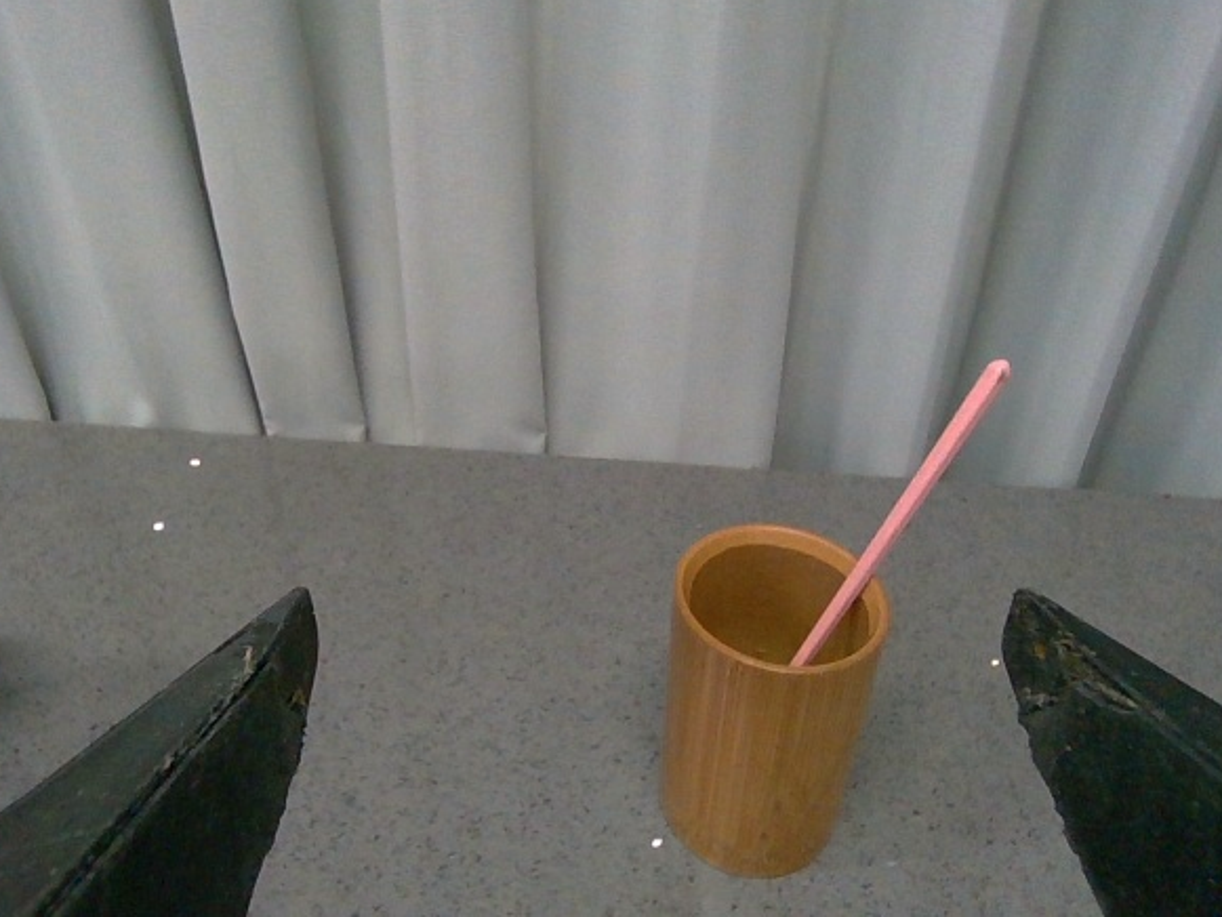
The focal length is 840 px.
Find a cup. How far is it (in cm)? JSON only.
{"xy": [764, 732], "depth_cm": 31.0}
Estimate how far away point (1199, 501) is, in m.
0.59
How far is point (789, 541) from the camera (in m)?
0.35
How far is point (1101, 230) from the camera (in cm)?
53.0
